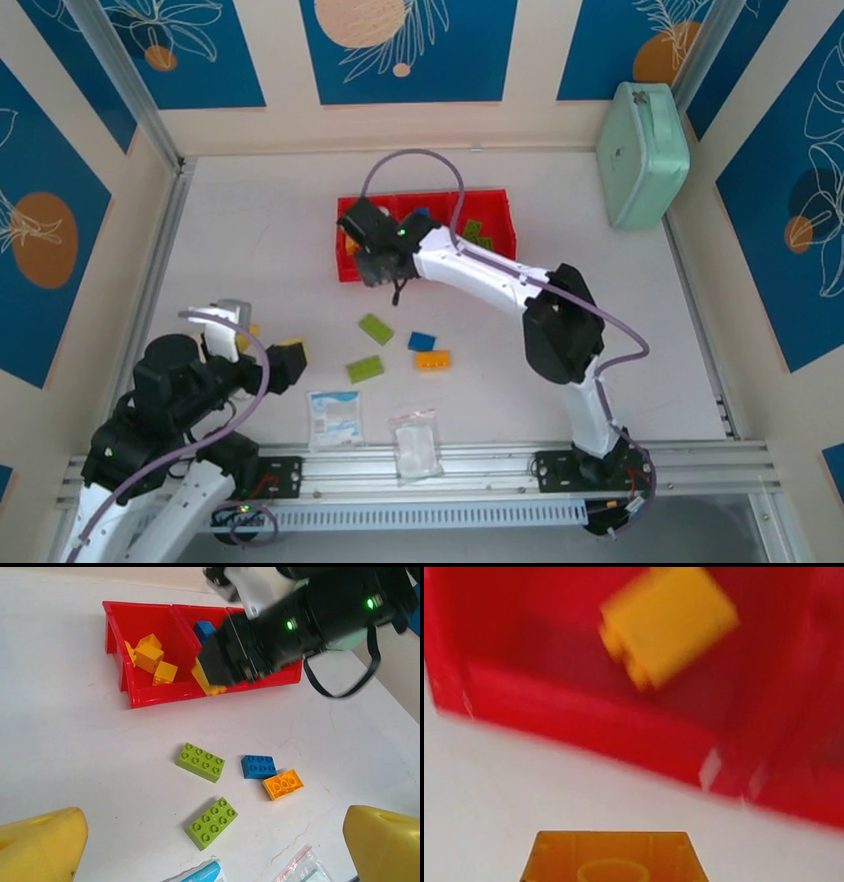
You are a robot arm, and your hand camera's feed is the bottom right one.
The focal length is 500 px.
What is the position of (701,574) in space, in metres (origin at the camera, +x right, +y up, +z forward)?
(0.024, 0.054, 0.181)

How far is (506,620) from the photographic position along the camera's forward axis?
0.200m

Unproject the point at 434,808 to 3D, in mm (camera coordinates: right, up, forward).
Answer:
(-87, -37, 209)

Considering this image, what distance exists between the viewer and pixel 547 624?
0.213 metres

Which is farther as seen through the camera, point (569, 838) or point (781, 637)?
point (781, 637)

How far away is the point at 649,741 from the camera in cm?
16.9

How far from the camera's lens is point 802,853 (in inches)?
8.07

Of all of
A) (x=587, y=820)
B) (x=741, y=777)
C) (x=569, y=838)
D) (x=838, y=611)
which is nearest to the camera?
(x=569, y=838)

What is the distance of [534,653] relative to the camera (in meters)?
0.212

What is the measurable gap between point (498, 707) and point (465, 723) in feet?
0.149

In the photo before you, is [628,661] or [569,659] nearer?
[628,661]

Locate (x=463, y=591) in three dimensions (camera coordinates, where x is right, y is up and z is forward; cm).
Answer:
(-5.6, 4.3, 16.0)

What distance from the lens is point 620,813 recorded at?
0.208 metres

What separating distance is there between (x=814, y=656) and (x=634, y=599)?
7.4 centimetres

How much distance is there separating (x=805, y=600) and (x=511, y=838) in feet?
0.482

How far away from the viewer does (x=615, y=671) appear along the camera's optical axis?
0.210 metres

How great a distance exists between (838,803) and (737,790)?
0.108 feet

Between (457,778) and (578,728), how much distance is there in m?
0.072

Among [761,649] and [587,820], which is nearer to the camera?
[761,649]

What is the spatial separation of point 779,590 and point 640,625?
4.9cm

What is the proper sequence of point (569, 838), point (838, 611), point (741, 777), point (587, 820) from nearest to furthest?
point (569, 838) → point (838, 611) → point (741, 777) → point (587, 820)

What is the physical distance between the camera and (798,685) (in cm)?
13.6

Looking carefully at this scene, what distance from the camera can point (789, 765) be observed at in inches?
6.19
